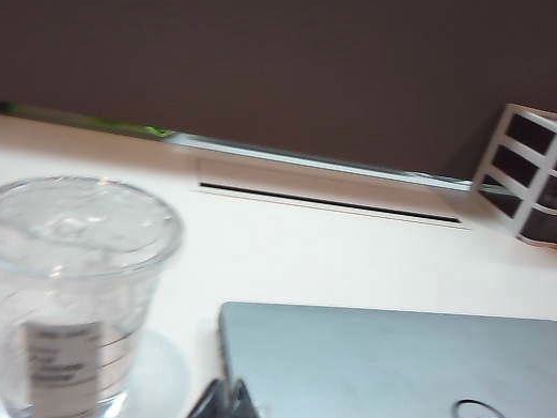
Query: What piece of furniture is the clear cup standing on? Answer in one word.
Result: Table
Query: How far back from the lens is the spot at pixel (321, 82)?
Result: approximately 0.686 metres
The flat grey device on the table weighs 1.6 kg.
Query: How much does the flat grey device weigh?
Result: The flat grey device weighs 1.6 kg.
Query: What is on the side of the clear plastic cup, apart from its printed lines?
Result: a pale label with dark print
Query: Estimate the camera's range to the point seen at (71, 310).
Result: approximately 0.205 metres
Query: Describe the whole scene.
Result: A clear plastic cup with a label stands at the left of a white tabletop, and a flat grey device that looks like a closed laptop lies at the lower right. A white slatted holder sits near the back right, in front of a dark panel. A long, thin dark slot runs along the back of the tabletop.
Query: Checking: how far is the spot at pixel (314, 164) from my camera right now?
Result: approximately 0.761 metres
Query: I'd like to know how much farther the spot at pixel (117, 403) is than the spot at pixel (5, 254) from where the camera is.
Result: approximately 0.071 metres
